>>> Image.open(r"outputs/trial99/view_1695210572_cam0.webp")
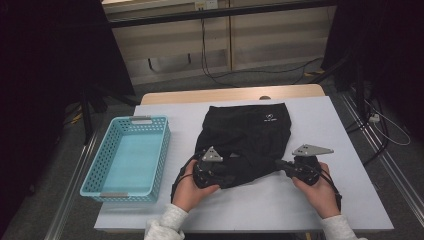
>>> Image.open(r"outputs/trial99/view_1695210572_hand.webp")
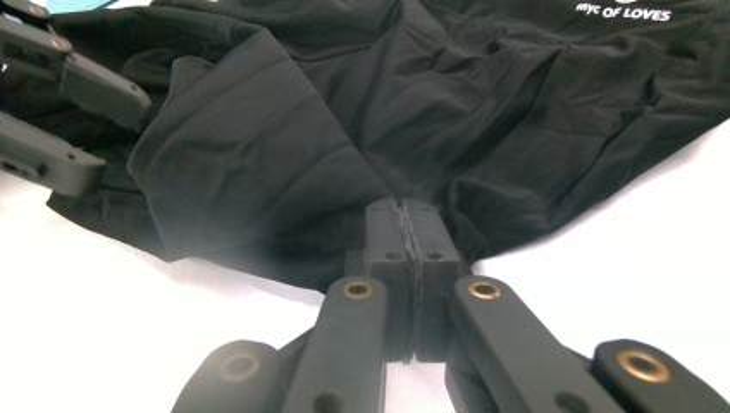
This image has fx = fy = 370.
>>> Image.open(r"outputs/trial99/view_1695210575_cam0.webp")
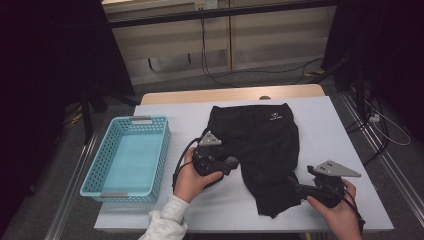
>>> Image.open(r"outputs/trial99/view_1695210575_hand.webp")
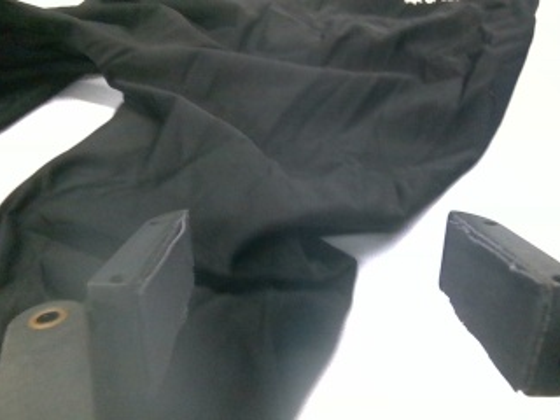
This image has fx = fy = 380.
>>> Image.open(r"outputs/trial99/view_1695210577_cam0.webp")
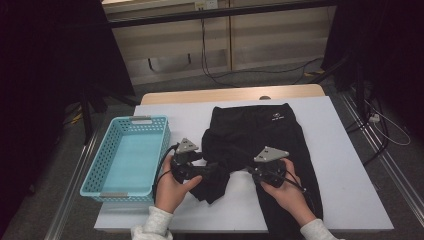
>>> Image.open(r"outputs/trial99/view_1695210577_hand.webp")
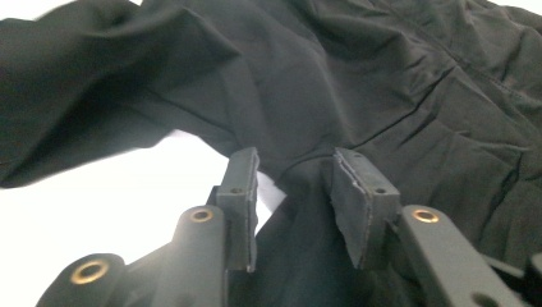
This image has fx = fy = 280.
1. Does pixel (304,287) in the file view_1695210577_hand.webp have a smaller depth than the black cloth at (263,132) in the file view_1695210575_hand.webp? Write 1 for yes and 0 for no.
1
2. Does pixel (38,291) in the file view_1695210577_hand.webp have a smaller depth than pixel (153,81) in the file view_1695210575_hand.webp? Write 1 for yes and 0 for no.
1
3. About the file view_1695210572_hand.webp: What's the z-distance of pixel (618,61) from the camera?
179 mm
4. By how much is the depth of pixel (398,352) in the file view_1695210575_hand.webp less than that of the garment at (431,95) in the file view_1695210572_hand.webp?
45 mm
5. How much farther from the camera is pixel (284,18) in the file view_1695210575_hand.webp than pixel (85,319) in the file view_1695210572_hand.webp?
114 mm
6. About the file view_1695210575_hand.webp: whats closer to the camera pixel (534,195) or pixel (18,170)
pixel (534,195)
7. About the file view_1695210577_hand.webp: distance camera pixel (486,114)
167 mm
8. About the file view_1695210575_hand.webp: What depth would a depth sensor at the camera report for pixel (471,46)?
219 mm
